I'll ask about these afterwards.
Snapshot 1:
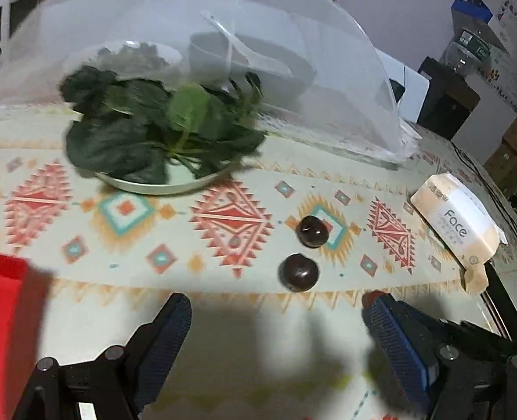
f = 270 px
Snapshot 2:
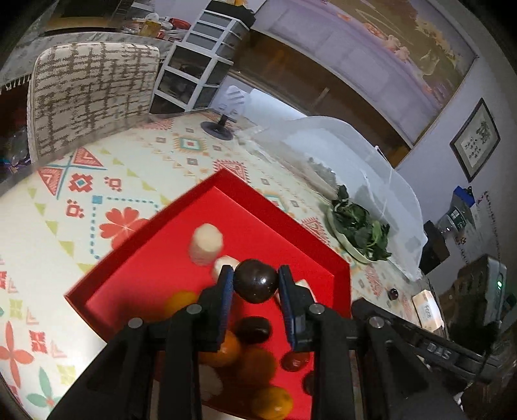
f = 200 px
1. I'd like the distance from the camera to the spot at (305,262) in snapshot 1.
19.4 centimetres
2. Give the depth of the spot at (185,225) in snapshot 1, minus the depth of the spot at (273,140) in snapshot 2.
-23.8 centimetres
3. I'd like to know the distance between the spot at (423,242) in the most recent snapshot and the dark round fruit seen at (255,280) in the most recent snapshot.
66.7 centimetres
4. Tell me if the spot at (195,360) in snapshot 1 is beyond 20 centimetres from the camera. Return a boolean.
False
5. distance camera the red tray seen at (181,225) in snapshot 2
19.9 centimetres
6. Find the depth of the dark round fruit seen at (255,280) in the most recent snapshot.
11.4 centimetres
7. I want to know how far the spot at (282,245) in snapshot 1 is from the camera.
22.9 centimetres
